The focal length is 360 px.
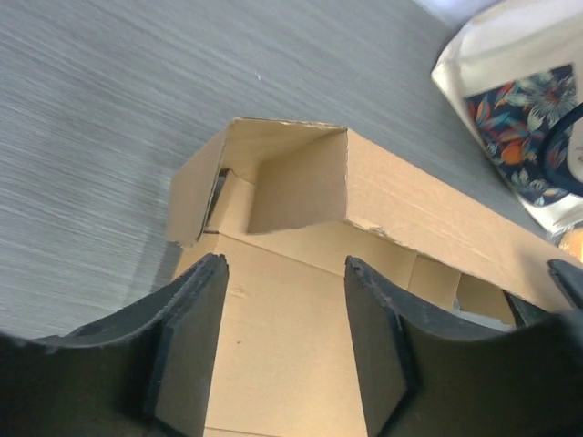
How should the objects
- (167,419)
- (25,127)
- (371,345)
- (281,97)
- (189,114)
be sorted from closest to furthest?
(167,419), (371,345), (25,127), (189,114), (281,97)

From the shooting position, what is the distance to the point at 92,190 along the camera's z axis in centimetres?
31.3

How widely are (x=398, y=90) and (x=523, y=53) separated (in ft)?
0.472

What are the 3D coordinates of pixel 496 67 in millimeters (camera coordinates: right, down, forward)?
(256, -191, 442)

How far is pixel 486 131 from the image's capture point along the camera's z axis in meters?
0.500

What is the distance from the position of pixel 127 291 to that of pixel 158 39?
0.243m

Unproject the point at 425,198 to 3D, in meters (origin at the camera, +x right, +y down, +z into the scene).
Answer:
(0.080, -0.013, 0.215)

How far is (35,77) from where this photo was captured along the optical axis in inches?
11.82

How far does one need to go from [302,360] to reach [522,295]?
0.228 meters

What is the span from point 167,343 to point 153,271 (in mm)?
271

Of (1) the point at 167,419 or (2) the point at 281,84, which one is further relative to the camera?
(2) the point at 281,84

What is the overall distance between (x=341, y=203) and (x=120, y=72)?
0.876 ft

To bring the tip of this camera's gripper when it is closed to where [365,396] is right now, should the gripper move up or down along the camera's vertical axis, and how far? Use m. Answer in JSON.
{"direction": "down", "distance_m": 0.038}

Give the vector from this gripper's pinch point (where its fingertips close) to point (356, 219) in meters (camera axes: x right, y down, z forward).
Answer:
(0.035, -0.019, 0.030)

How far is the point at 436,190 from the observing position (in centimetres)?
22.4

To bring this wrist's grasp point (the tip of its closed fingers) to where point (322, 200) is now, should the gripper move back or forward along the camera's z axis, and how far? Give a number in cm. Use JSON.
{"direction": "forward", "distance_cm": 5.1}

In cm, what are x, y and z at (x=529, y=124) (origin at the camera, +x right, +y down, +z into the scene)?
(30.6, -12.4, 45.6)

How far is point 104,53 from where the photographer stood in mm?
324

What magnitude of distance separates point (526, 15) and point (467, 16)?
0.129 m

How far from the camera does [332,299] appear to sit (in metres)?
0.407

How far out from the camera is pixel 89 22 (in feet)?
1.050

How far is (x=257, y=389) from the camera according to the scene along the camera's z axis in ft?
1.172

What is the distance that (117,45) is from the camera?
0.329 metres

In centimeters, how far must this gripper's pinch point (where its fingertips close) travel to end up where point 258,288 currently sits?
22.5

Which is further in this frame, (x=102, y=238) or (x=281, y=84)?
(x=281, y=84)

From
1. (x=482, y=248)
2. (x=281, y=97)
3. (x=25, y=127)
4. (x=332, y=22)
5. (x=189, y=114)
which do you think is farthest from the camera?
(x=332, y=22)

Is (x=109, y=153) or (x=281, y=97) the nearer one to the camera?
(x=109, y=153)
